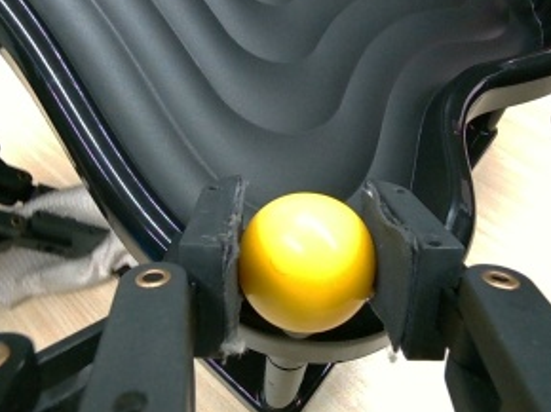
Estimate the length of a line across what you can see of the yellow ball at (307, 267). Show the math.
Physical size ≈ 3.1 cm
Edge pixels: (307, 192), (307, 335)
Apparent size = 335 − 192 = 143 px
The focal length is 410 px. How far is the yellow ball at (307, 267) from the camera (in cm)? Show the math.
Distance from the camera = focal length × physical size / apparent size = 410 × 3.1 / 143 = 8.9 cm
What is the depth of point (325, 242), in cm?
8.7
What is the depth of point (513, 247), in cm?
26.2
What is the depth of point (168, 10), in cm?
15.8
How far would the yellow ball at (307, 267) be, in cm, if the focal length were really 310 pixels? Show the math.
Distance from the camera = focal length × physical size / apparent size = 310 × 3.1 / 143 = 6.7 cm
